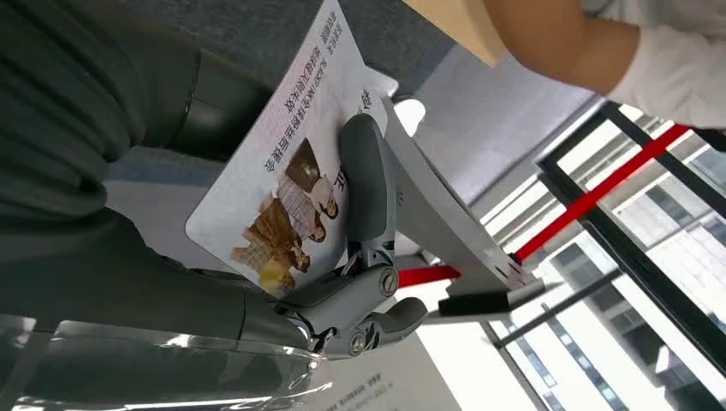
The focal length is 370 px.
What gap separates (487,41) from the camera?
0.446 meters
